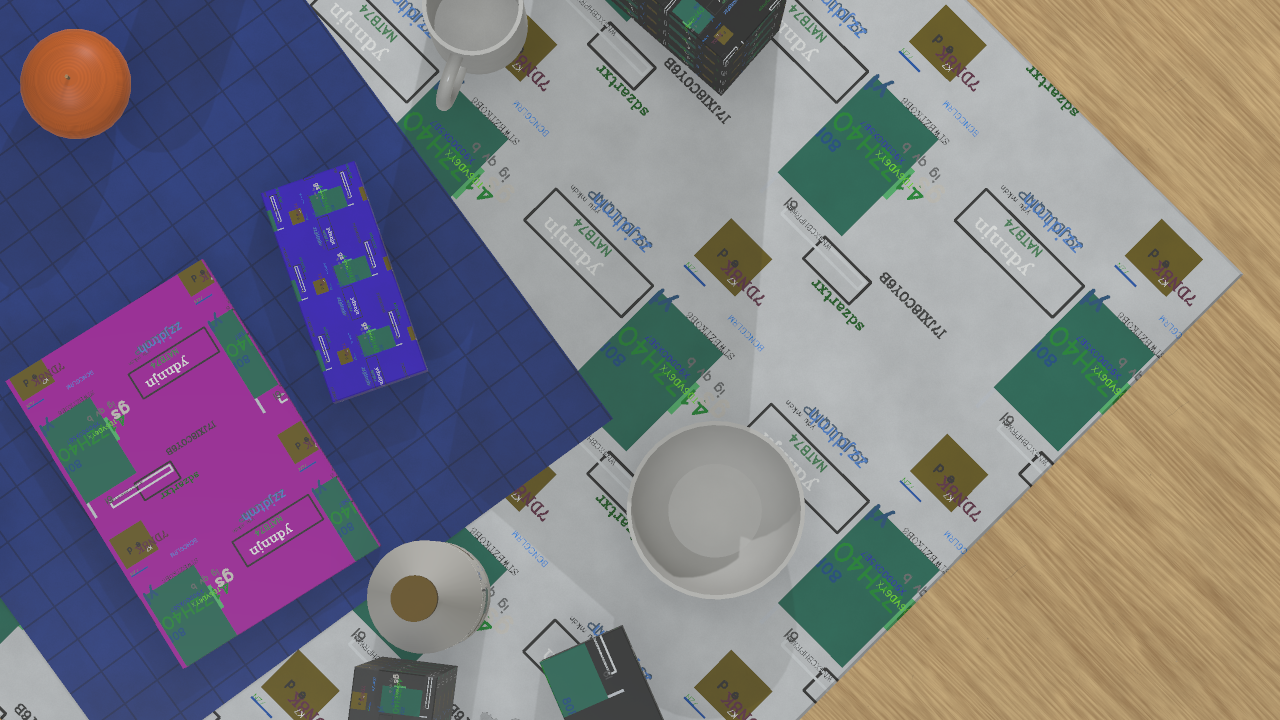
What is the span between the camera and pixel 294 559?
2904 millimetres

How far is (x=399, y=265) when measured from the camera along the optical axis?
2927 millimetres

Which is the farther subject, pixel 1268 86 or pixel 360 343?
pixel 1268 86

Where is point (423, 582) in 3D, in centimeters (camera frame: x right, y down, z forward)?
(-13.9, 14.3, 261.5)

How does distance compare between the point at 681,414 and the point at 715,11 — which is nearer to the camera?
the point at 715,11

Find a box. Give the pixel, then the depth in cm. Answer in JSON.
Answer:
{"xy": [344, 282], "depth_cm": 290.1}

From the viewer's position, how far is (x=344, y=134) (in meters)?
2.932

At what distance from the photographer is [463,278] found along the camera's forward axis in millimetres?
2927

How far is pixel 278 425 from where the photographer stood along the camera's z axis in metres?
2.909

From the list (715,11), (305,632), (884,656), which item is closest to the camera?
(715,11)

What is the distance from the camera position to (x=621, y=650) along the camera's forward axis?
9.305 feet

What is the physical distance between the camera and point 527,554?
2918mm

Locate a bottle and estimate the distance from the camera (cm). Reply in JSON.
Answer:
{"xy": [428, 596], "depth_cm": 261.5}

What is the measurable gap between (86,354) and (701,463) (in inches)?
17.60

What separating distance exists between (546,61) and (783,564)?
402 mm

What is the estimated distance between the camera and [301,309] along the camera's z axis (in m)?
2.901

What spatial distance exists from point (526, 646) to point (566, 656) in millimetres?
84

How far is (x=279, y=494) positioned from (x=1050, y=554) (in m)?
1.032

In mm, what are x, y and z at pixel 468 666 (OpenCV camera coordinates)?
(-123, 220, 2914)
